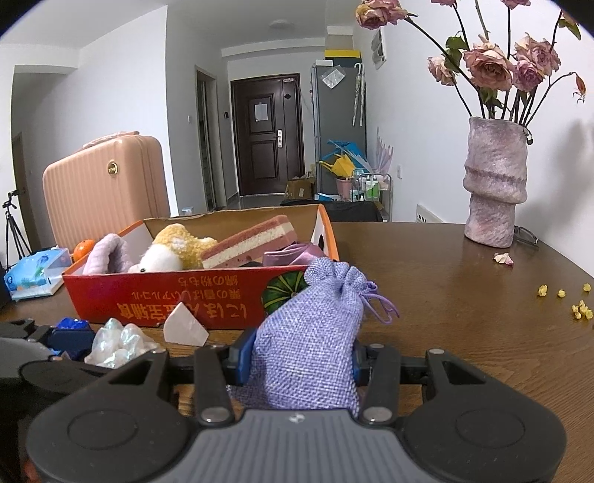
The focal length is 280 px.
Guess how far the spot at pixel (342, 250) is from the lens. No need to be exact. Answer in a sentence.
Relative to the camera, the spot at pixel (342, 250) sits at a depth of 0.44 m.

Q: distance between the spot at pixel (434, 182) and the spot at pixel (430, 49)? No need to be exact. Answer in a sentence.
The straight-line distance between the spot at pixel (434, 182) and the spot at pixel (430, 49) is 0.66 m.

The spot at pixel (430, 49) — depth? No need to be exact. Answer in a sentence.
The spot at pixel (430, 49) sits 0.86 m from the camera.

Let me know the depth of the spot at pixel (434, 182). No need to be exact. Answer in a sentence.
The estimated depth of the spot at pixel (434, 182) from the camera is 1.14 m.

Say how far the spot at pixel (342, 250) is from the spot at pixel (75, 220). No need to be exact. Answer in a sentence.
Taking depth into account, the spot at pixel (342, 250) and the spot at pixel (75, 220) are 0.57 m apart.

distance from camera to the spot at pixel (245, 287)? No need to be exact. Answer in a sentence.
Along the camera's viewing axis, the spot at pixel (245, 287) is 0.24 m out.

